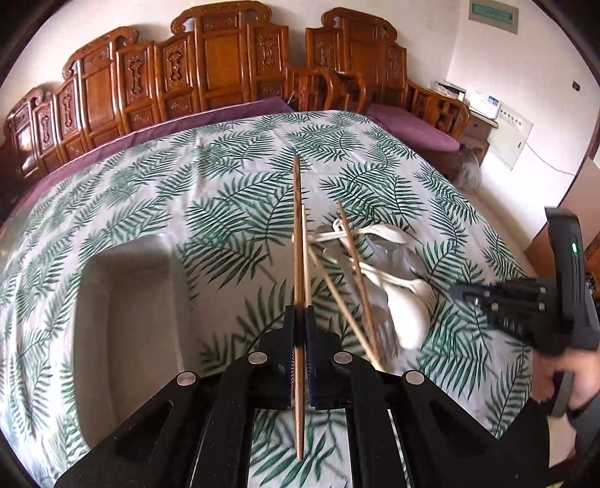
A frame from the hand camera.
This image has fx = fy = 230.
camera range to the white tray at <128, 319>:
196 mm.
viewer distance to the surface at <480, 296>:
174 mm.
the surface at <231, 230> camera distance:
285 mm.
